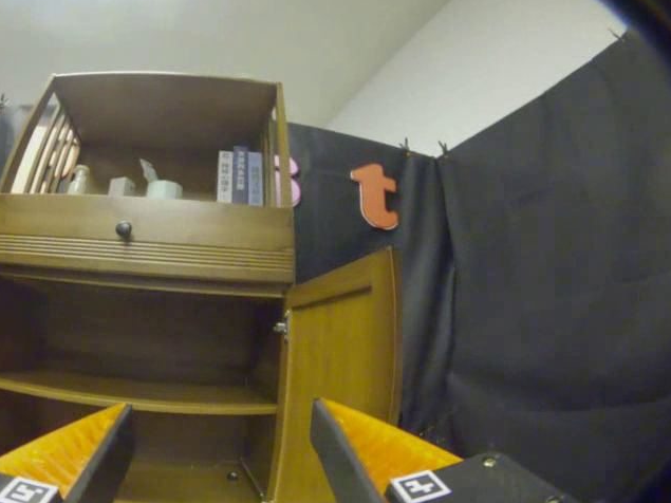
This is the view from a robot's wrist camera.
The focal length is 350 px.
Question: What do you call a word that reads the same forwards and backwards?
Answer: A palindrome

Question: What is the depth value of pixel (x=465, y=257)? Answer in cm. Round it.
Answer: ~116 cm

Question: How far away does pixel (x=322, y=321) sit from the point where this was shot? Answer in cm. Round it.
Answer: ~42 cm

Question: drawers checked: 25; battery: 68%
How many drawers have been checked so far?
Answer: 25 drawers have been checked so far.

Question: Depth-wise, which is further back, the cabinet seen at (x=143, y=238) or pixel (x=306, y=30)?
Answer: Pixel (x=306, y=30)

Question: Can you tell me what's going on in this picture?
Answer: A gripper with orange-lined fingers faces a wooden cabinet with an open door, books and small items on its upper shelf, and dark cloth hanging on the walls nearby.

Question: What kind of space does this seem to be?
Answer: An indoor room with dark fabric-covered walls

Question: How far are the cabinet seen at (x=143, y=238) and pixel (x=322, y=321) from each other? Answer in cm. Round it.
Answer: ~30 cm

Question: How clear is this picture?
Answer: It is fairly soft and slightly blurry, though the main objects are easy to make out.

